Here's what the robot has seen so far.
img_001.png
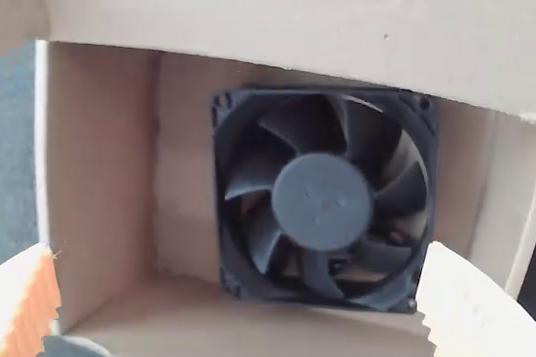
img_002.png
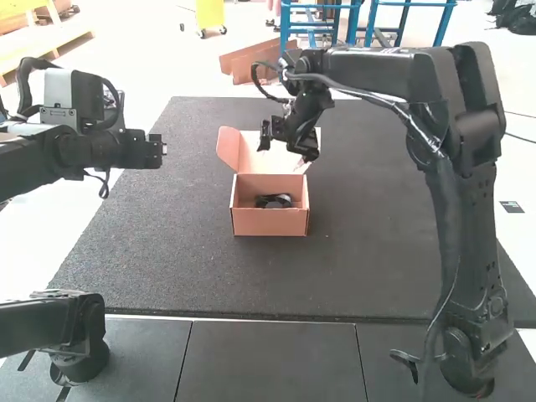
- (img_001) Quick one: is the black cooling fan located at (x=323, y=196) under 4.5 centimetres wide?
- no
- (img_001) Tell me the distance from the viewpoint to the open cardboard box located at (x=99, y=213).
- about 23.0 centimetres
